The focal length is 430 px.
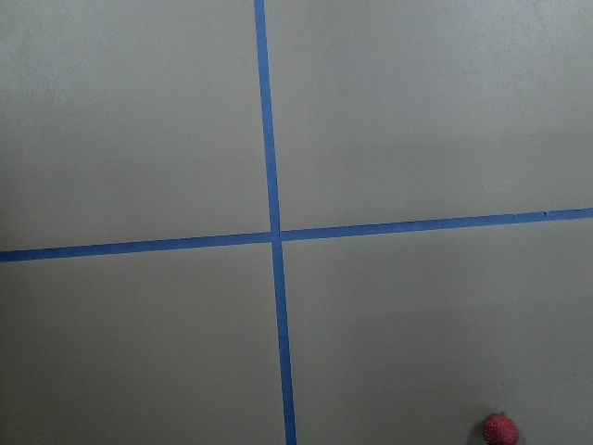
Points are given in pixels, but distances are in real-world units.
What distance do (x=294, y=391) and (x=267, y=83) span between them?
301 mm

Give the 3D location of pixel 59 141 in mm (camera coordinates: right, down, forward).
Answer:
(-232, -82, 421)

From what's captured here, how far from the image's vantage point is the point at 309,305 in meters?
0.417

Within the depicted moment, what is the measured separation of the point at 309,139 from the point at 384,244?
4.97 inches

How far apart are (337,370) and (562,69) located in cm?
37.4

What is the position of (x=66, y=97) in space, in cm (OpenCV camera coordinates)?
(-22.7, -12.5, 42.4)

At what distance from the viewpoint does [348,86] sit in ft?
1.402

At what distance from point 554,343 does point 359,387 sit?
0.195m

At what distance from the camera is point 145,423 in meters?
0.411

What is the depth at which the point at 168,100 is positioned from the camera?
1.393ft

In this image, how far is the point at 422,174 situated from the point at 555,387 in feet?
0.799

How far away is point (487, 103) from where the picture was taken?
1.406 ft

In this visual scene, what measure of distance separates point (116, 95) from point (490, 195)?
382 mm

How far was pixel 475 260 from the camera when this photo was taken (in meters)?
0.422

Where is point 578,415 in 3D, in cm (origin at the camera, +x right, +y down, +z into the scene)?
(27.4, 18.5, 41.6)

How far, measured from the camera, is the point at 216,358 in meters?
0.414

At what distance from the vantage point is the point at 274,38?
42.8 centimetres

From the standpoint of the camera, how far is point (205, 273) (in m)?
0.417
